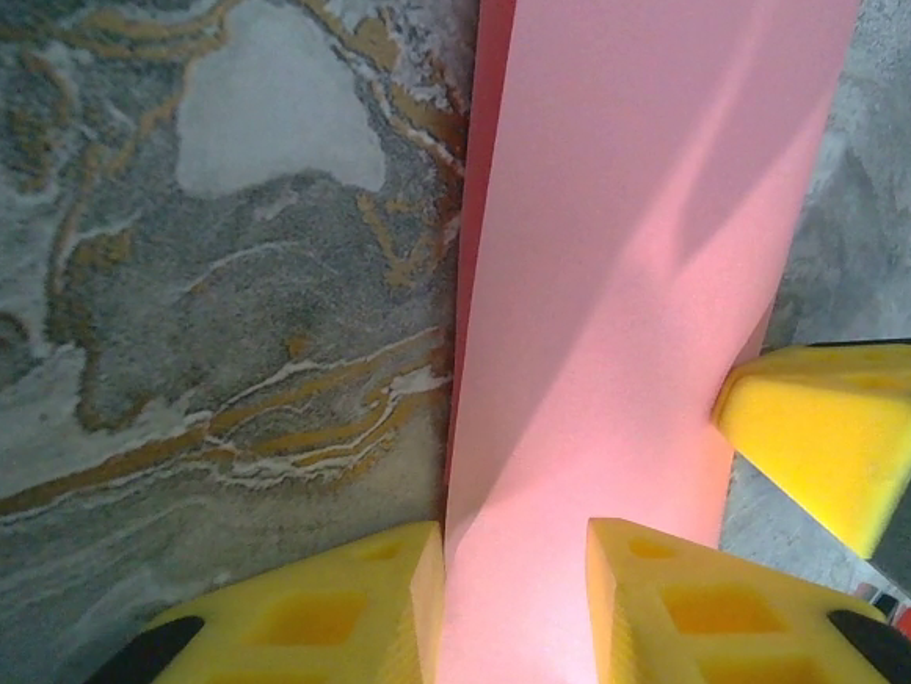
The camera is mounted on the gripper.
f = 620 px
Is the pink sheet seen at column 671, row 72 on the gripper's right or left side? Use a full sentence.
Aligning the TCP with the pink sheet seen at column 671, row 72 requires a shift to the right.
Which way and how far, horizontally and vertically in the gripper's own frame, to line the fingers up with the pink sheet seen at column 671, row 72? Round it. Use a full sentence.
To line the gripper up with the pink sheet seen at column 671, row 72 in its own frame, it should move 3 cm right and 7 cm up.
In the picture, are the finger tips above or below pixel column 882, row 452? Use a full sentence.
The finger tips appear below pixel column 882, row 452 in the picture.
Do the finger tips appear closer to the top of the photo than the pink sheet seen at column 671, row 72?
No.
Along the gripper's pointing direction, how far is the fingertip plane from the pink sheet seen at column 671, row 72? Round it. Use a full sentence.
Moving straight along its axis, the tool tip reaches the level of the pink sheet seen at column 671, row 72 after 3 cm.
